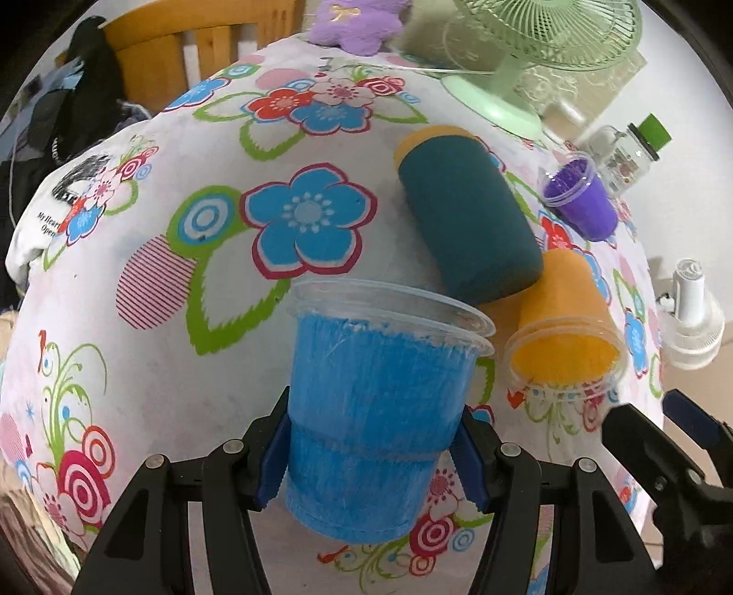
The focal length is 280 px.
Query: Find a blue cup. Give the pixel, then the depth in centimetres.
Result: x=383, y=412, 7.1cm
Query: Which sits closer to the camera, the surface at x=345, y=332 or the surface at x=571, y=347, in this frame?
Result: the surface at x=345, y=332
